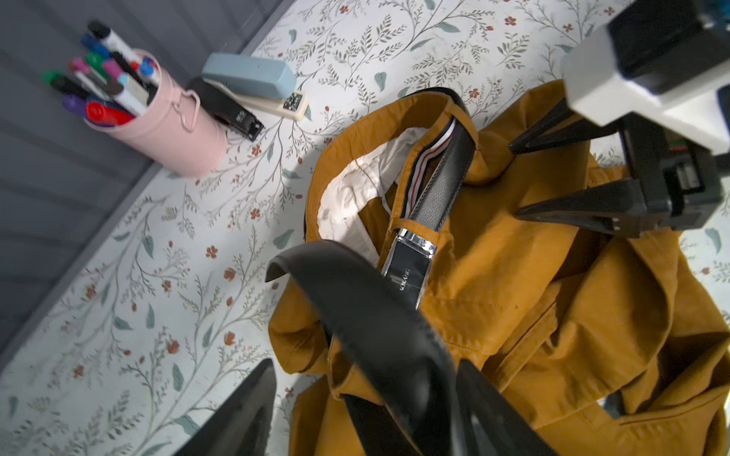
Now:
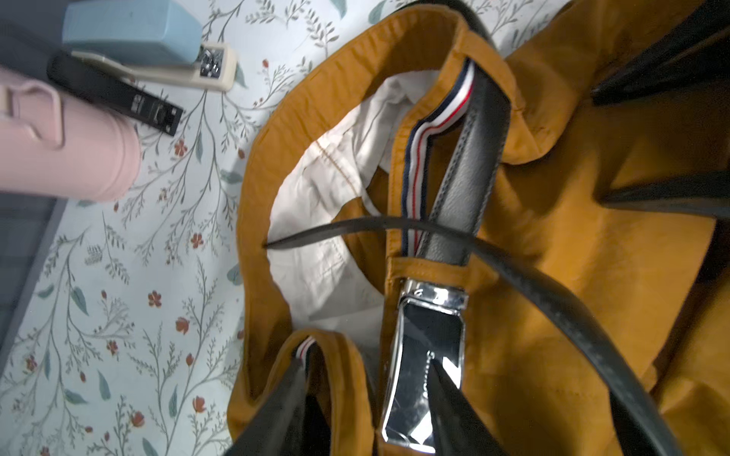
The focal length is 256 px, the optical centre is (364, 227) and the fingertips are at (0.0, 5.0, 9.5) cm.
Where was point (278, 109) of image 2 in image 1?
[338, 136]
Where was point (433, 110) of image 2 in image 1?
[431, 141]
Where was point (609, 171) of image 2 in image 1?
[520, 195]
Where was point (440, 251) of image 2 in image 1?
[424, 218]
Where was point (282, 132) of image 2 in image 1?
[338, 150]
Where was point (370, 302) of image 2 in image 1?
[373, 256]
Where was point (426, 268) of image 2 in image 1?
[413, 225]
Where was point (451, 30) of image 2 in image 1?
[445, 103]
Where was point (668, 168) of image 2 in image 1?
[551, 196]
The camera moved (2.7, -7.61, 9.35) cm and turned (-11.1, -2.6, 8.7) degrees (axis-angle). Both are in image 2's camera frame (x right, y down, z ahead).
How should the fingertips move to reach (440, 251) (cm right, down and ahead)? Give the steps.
Same point in image 1: (424, 218)
Lens distortion: small
With the camera's turn undone = (424, 218) rotated by (11.1, 2.6, -8.7) degrees = (432, 157)
Disparity in y = 157 − 251 = -94 px
Pixels from centre = 157 − 227 = -70 px
Depth = (focal length × move down − pixels from centre × move ahead) / disparity = (256 × (-7.61) − (-70) × 9.35) / (-94) = (-1948.16 − (-654.5)) / (-94) = -1293.66 / (-94) = 13.8 cm
Right of the camera = (x − centre x) × depth / focal length = (440 − 364) × 13.8 / 256 = 4.1 cm
Down from the camera = (y − centre y) × depth / focal length = (251 − 227) × 13.8 / 256 = 1.3 cm
From the fingertips = (right, down, depth) − fingertips = (4.1, 1.3, 13.8) − (0.0, 5.0, 9.5) = (4.1, -3.7, 4.3) cm
Is that point where the fingertips would close? no
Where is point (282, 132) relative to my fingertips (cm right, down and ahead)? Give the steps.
Same point in image 1: (338, 150)
Lens distortion: small
With the camera's turn undone = (338, 150) rotated by (11.1, 2.6, -8.7) degrees = (332, 97)
Disparity in x = 332 − 282 = 50 px
Pixels from centre = 332 − 364 = -32 px
Depth = (focal length × move right − pixels from centre × move ahead) / disparity = (256 × 2.7 − (-32) × 9.35) / 50 = (691.2 − (-299.2)) / 50 = 990.4 / 50 = 19.8 cm
Right of the camera ≈ -6.4 cm
Down from the camera ≈ -6.9 cm
From the fingertips = (right, down, depth) − fingertips = (-6.4, -6.9, 19.8) − (0.0, 5.0, 9.5) = (-6.4, -11.9, 10.3) cm
Is that point where the fingertips would close? no
